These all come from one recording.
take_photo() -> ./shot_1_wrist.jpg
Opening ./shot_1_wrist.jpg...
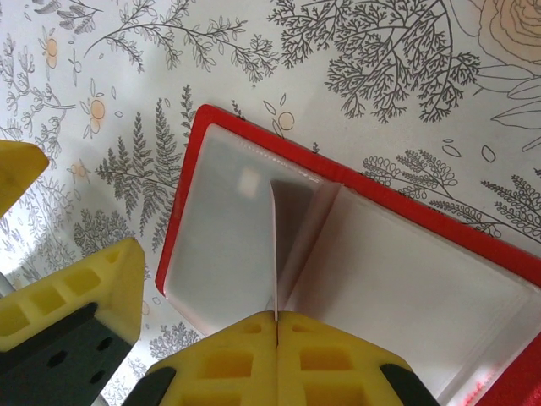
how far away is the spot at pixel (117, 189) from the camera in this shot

approximately 7.7 in

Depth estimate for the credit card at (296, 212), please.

approximately 5.1 in

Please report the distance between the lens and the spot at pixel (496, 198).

approximately 4.0 in

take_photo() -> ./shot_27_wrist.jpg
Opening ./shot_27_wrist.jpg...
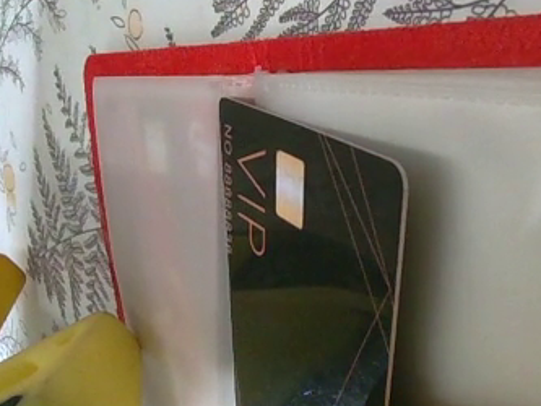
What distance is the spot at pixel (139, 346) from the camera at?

approximately 6.6 in

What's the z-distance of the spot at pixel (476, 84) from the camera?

approximately 2.9 in

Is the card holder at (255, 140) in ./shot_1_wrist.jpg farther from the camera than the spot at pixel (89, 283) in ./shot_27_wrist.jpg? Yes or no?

no

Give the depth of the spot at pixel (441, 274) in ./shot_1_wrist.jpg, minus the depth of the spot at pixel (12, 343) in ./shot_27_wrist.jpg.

-7.0 in

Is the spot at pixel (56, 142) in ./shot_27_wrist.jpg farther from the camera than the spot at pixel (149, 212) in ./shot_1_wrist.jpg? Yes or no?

yes

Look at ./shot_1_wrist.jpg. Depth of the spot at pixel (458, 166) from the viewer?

approximately 4.2 in

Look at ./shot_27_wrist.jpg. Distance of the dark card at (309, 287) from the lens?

approximately 3.9 in

